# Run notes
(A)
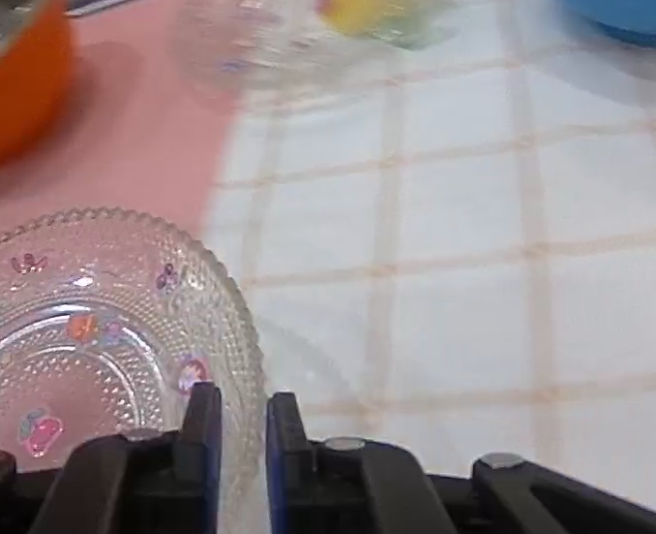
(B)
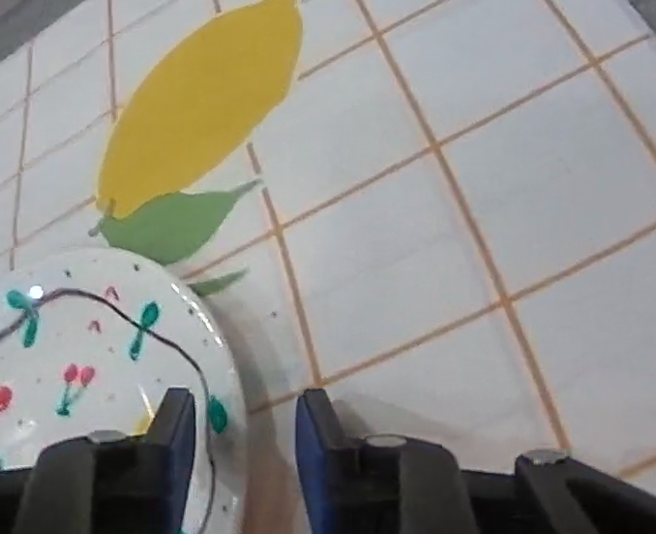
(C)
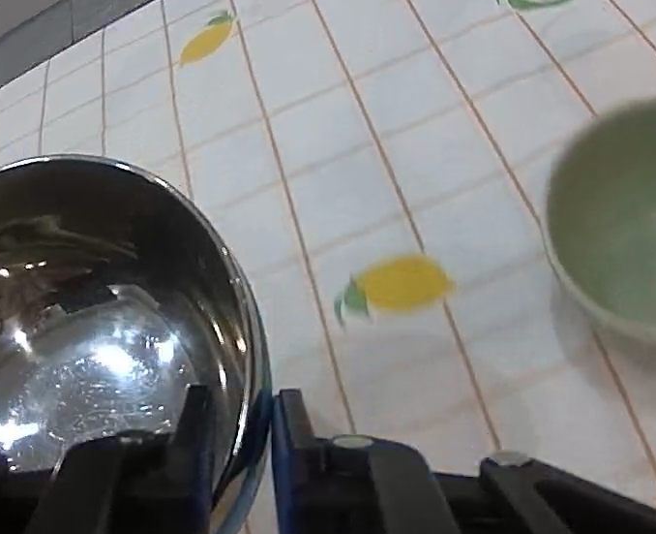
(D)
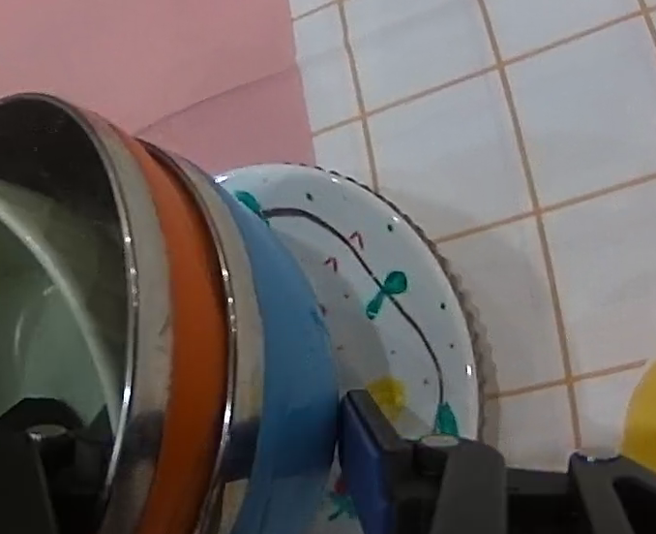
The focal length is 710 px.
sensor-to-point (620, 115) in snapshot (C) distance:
24 centimetres
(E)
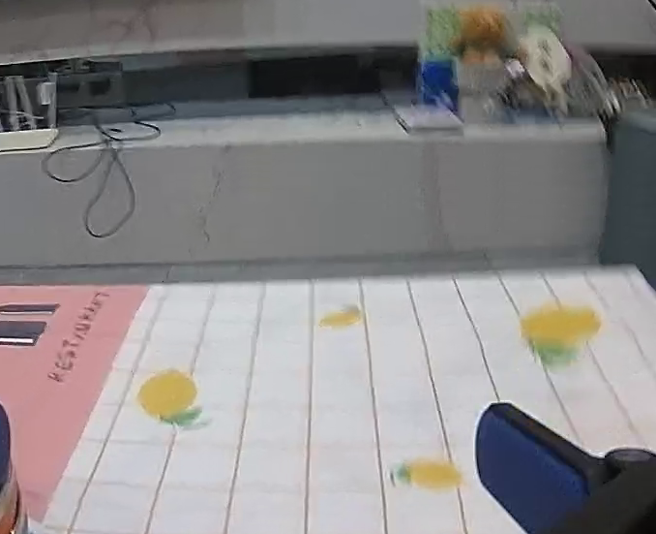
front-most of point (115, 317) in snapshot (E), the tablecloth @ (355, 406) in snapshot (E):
the tablecloth @ (355, 406) in snapshot (E)
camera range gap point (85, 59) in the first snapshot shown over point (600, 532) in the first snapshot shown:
31 centimetres
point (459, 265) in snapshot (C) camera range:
30 centimetres
